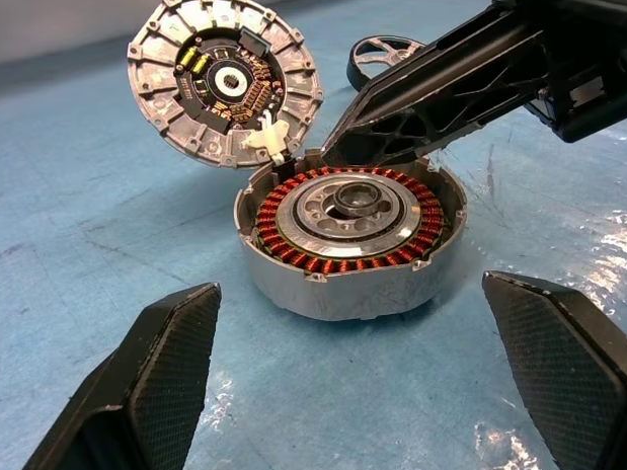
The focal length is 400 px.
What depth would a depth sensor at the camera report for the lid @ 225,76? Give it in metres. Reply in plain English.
Somewhere near 0.195 meters.
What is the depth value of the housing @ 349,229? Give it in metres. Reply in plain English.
The camera is 0.153 meters from the housing @ 349,229.
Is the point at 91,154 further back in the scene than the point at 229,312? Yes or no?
yes
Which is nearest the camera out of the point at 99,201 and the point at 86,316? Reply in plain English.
That would be the point at 86,316.
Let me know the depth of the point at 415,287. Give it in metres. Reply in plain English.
0.136 meters or so.
